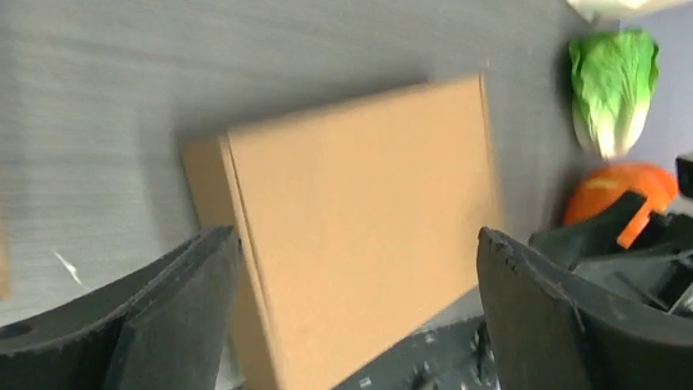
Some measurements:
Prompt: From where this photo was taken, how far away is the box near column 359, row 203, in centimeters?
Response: Roughly 35.5 cm.

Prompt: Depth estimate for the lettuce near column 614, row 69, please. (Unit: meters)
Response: Roughly 0.639 m.

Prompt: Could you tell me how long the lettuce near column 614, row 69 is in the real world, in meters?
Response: I make the lettuce near column 614, row 69 about 0.168 m.

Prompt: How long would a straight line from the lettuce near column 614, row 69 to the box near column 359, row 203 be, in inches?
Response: Roughly 18.0 in.

